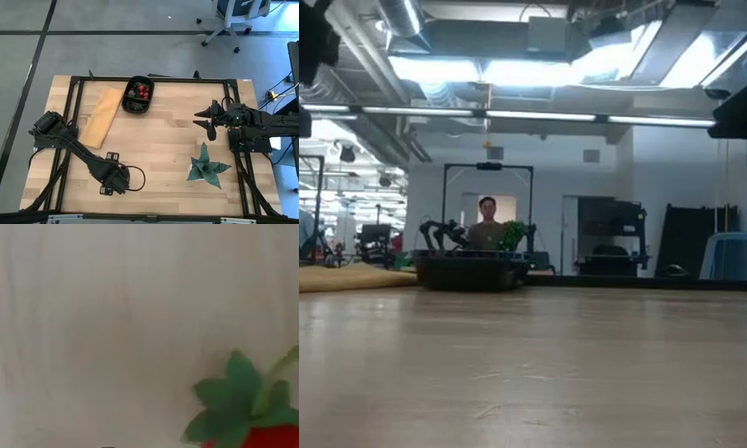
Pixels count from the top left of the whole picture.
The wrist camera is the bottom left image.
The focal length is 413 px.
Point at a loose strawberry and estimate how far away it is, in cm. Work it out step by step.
Location: (256, 446)
Edges: (187, 441), (295, 408)
Span in the image = sqrt((295 - 187)^2 + (441 - 408)^2) = 113 px
True span ≈ 3.6 cm
Distance = focal length * true span / span in the image = 413 * 3.6 / 113 = 13.2 cm
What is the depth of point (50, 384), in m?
0.14
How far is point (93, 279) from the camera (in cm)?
12.5
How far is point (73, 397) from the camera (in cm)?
13.6
